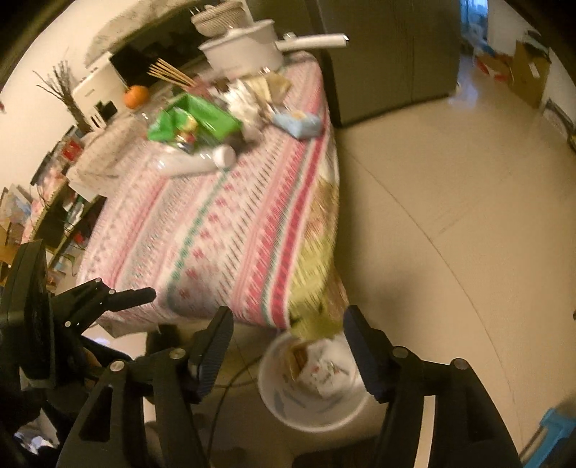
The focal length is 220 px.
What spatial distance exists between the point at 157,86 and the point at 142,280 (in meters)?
0.774

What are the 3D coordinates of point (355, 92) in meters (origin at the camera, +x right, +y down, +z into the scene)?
(0.234, -0.570, 0.611)

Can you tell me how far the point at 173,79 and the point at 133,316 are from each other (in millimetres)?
575

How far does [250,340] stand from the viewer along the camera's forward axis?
1.758ft

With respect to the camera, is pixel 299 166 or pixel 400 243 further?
pixel 400 243

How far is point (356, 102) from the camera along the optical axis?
2.135 feet

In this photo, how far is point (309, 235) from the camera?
245mm

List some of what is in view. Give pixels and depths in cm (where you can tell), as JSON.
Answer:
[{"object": "white saucepan", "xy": [248, 47]}, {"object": "white bin", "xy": [310, 414], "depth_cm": 32.2}]

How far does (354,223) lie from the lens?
0.597 m

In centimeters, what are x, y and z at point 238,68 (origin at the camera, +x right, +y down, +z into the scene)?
(-14.0, -50.7, 44.1)

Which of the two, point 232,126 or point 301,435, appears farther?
point 301,435

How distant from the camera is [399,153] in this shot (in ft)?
2.184

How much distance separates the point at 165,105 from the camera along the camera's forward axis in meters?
0.494

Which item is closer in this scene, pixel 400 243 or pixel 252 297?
pixel 252 297

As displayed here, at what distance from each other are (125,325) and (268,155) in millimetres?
543

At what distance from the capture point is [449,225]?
20.52 inches

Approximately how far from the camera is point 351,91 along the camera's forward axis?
1.982ft

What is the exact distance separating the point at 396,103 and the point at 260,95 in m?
0.690
